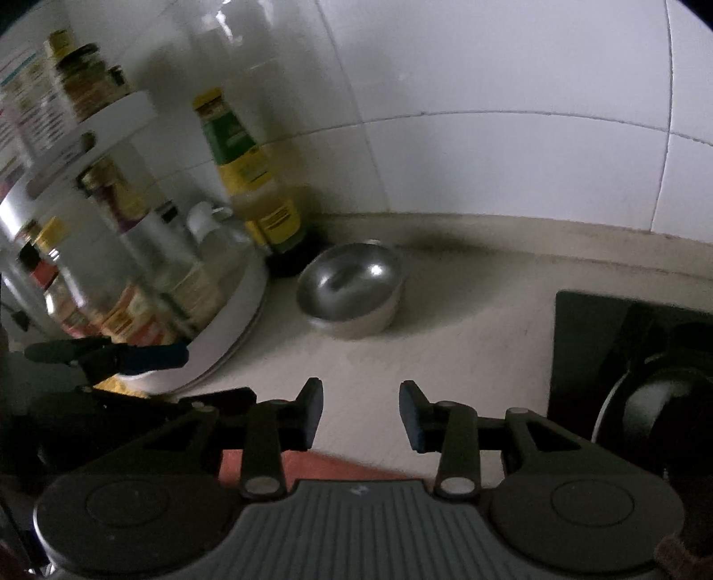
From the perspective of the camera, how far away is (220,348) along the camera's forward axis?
0.369 m

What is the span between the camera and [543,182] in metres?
0.294

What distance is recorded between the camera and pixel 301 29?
9.86 inches

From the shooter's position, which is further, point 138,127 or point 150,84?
point 150,84

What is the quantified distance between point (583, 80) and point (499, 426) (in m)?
0.311

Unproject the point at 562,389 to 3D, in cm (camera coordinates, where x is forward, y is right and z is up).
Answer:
(23.9, 17.4, -6.9)

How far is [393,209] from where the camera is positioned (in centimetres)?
40.3

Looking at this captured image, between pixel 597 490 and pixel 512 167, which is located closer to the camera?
pixel 597 490

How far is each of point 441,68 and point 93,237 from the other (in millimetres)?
378

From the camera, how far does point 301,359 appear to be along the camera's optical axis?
354 millimetres

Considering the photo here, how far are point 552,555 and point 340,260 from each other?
1.112 feet

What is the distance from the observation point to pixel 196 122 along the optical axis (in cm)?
38.8

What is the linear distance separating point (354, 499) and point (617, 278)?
0.374 m

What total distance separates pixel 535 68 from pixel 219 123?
12.87 inches

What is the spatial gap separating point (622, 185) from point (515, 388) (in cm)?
24.4

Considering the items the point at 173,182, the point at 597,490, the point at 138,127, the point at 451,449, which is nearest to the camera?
the point at 597,490

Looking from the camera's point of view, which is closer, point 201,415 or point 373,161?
point 201,415

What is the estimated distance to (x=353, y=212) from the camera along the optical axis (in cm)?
43.1

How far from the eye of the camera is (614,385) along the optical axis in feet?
0.695

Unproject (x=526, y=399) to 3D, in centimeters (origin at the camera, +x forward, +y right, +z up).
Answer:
(25.0, 14.3, -7.8)

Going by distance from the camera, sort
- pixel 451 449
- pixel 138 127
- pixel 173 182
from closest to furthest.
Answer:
pixel 451 449, pixel 138 127, pixel 173 182

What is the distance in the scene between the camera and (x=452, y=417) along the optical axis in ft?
0.284

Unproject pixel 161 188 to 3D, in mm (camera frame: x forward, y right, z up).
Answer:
(531, -376, 229)
